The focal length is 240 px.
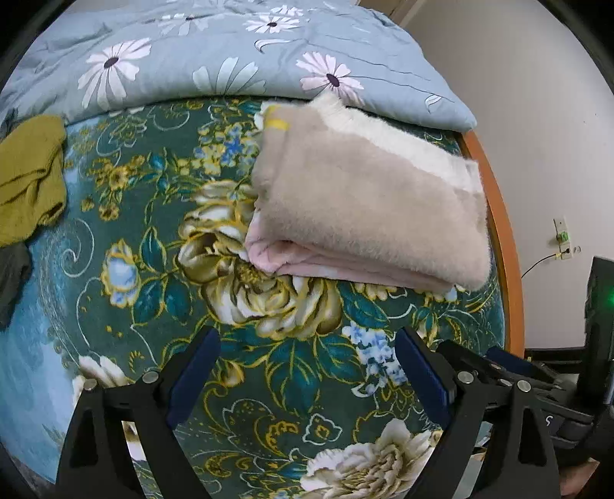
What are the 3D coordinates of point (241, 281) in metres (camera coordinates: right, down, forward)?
(-0.079, 0.025, 0.286)

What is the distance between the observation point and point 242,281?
0.939 feet

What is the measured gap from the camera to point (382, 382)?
296 millimetres

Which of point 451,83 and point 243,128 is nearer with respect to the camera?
point 243,128

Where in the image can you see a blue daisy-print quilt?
(230, 58)

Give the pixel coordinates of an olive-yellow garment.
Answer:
[31, 184]

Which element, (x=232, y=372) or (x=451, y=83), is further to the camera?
(x=451, y=83)

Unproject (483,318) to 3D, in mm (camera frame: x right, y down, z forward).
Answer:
(375, 120, 383)

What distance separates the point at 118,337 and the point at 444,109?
0.73 meters

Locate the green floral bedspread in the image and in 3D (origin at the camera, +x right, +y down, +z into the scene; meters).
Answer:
(161, 246), at (-0.189, -0.020, 0.269)

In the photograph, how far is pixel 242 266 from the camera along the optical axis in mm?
290

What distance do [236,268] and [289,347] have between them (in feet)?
0.39

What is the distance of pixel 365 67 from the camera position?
1.185 ft

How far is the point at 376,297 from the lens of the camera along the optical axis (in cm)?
32.6

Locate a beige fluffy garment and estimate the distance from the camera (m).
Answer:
(368, 204), 0.249 m

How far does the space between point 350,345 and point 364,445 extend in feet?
0.55

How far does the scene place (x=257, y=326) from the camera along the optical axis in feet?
0.91

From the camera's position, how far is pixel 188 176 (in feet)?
0.97

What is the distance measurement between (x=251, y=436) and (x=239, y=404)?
51 mm

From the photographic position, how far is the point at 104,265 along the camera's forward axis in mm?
241

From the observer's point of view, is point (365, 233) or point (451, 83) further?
point (451, 83)
